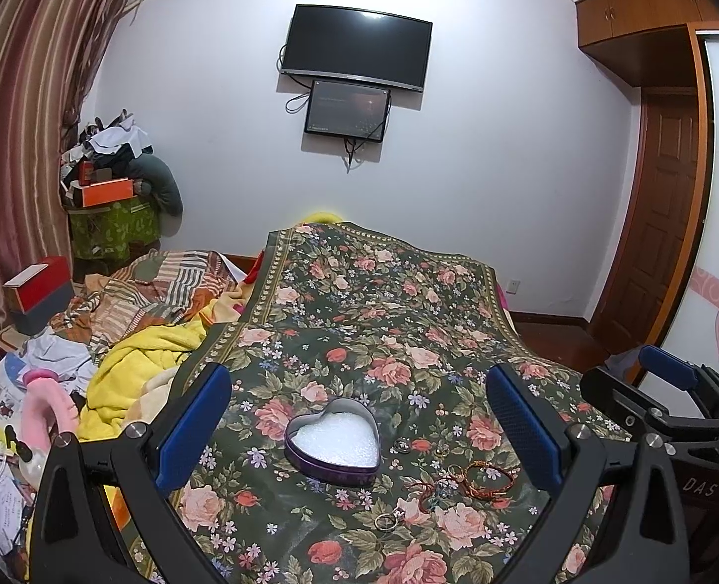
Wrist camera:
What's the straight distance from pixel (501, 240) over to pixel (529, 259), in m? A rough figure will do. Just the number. 0.27
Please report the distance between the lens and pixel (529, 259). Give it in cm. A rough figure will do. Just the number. 179
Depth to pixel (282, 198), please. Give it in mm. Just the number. 1559
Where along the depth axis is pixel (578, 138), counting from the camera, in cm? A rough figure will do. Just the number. 144
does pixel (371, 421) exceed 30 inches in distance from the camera no
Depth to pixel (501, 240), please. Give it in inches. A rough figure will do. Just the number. 68
